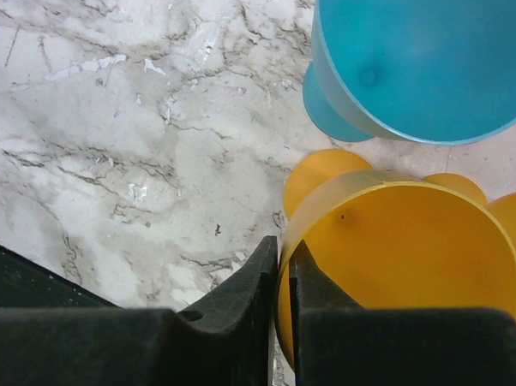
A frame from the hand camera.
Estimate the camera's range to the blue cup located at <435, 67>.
18.7 cm

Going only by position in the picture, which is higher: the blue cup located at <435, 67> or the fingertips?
the blue cup located at <435, 67>

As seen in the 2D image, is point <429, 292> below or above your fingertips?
below

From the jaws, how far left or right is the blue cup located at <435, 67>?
right by 7.4 cm

